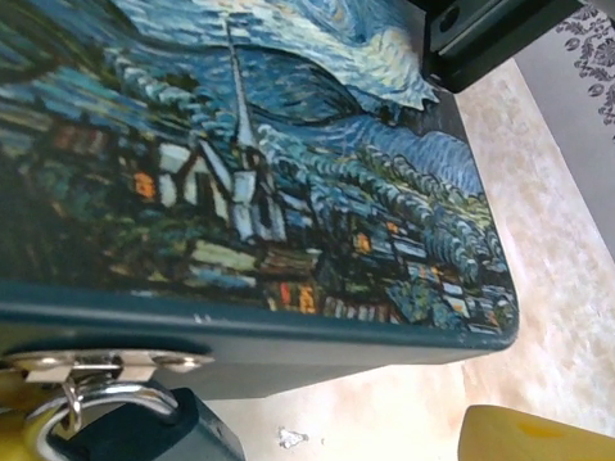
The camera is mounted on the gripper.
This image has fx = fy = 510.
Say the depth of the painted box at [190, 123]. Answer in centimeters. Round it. I'd say 6 centimeters.
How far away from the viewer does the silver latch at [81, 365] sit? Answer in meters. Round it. Its depth is about 0.05 meters.
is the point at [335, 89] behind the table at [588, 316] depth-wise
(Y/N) N.
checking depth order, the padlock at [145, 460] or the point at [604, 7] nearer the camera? The padlock at [145, 460], it seems.
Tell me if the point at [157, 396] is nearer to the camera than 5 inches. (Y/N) Y.
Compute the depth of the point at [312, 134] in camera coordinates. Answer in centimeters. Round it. About 8 centimeters from the camera.
